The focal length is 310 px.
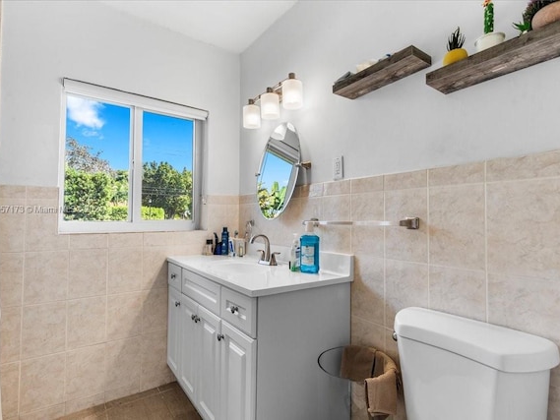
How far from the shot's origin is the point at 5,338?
5.67ft

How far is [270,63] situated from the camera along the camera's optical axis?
2177 millimetres

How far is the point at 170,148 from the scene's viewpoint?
2334 millimetres

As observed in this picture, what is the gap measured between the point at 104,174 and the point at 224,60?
123cm

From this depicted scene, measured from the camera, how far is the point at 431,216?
1184 millimetres

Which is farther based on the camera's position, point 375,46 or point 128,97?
point 128,97

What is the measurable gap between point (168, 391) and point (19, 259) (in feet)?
3.89

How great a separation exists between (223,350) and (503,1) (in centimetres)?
169

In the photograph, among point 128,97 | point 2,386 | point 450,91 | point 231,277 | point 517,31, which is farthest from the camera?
point 128,97

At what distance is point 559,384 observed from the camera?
0.87 meters

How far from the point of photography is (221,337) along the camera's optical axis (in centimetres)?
142

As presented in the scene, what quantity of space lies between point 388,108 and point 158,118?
1.63 metres

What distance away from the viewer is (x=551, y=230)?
89cm

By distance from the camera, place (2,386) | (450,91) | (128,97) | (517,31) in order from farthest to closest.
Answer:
(128,97), (2,386), (450,91), (517,31)

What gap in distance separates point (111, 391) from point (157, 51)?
2231 mm

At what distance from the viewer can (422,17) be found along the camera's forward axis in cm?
125

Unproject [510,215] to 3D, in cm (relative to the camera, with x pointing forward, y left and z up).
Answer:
(98, -74, -2)

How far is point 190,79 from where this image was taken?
2.32 meters

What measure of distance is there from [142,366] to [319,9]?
8.02 feet

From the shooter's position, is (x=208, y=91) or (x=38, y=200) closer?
(x=38, y=200)

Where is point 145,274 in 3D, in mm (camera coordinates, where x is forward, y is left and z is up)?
(2099, 878, -425)

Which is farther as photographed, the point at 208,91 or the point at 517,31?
the point at 208,91

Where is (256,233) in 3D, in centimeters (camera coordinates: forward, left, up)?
(223, 16, -17)
